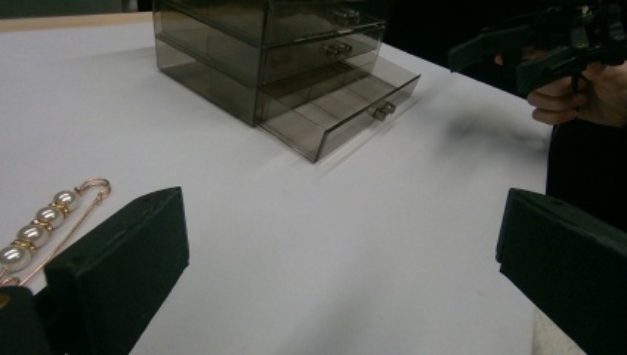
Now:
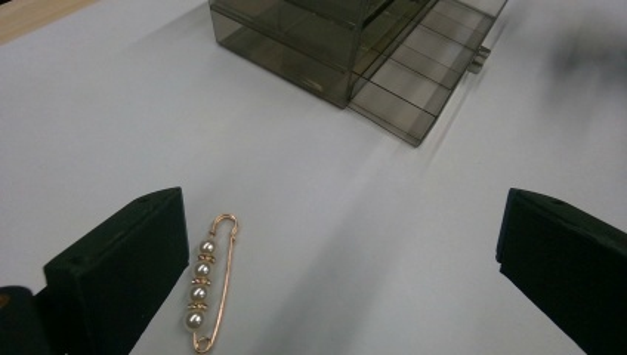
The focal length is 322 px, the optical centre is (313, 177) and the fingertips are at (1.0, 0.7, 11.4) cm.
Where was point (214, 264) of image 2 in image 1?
[65, 214]
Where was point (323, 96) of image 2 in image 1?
[238, 116]
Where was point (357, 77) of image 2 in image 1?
[269, 98]
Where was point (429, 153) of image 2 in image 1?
[325, 169]
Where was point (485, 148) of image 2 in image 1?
[379, 174]
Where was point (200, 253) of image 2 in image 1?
[53, 200]
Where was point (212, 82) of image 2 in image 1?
[141, 92]
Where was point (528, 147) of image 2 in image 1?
[419, 179]
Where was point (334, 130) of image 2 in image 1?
[241, 141]
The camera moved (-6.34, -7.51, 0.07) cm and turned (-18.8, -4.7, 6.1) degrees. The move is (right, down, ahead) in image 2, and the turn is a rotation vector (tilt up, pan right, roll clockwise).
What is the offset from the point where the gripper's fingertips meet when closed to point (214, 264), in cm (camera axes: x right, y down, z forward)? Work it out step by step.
In image 1: (65, 214)
Lens distortion: small
Without the rotation = (65, 214) rotated by (18.8, 4.7, -6.1) degrees = (103, 132)
Disparity in y = 132 - 264 = -132 px
Pixels from centre = 132 - 177 = -45 px
Depth = (focal length * move down - pixels from centre * move ahead) / disparity = (322 * (-7.51) - (-45) * 0.07) / (-132) = (-2418.22 - (-3.15)) / (-132) = -2415.07 / (-132) = 18.3 cm
Right of the camera = (x - centre x) * depth / focal length = (214 - 313) * 18.3 / 322 = -5.6 cm
Down from the camera = (y - centre y) * depth / focal length = (264 - 177) * 18.3 / 322 = 4.9 cm
From the fingertips = (right, down, depth) - fingertips = (-5.6, 4.9, 18.3) - (1.0, 0.7, 11.4) = (-6.6, 4.2, 6.9) cm
Between the fingers? no
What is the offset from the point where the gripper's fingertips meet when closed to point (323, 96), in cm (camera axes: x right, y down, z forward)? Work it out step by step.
In image 1: (238, 116)
Lens distortion: small
Without the rotation = (238, 116) rotated by (18.8, 4.7, -6.1) degrees = (245, 5)
Disparity in y = 5 - 96 = -91 px
Pixels from centre = 5 - 177 = -172 px
Depth = (focal length * move down - pixels from centre * move ahead) / disparity = (322 * (-7.51) - (-172) * 0.07) / (-91) = (-2418.22 - (-12.04)) / (-91) = -2406.18 / (-91) = 26.4 cm
Right of the camera = (x - centre x) * depth / focal length = (323 - 313) * 26.4 / 322 = 0.8 cm
Down from the camera = (y - centre y) * depth / focal length = (96 - 177) * 26.4 / 322 = -6.6 cm
From the fingertips = (right, down, depth) - fingertips = (0.8, -6.6, 26.4) - (1.0, 0.7, 11.4) = (-0.2, -7.3, 15.0) cm
Between the fingers? no
